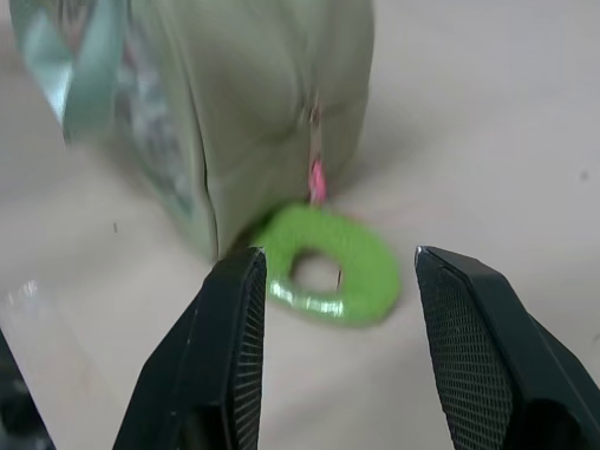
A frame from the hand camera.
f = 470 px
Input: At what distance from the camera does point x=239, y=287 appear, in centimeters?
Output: 7.7 cm.
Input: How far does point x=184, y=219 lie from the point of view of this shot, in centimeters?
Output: 22.4 cm.
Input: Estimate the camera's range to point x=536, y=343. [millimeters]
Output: 65 mm.
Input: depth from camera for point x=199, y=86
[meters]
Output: 0.158 m.
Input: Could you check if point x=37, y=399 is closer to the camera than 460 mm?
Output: Yes.
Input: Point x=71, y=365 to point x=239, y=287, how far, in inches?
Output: 6.8 in.
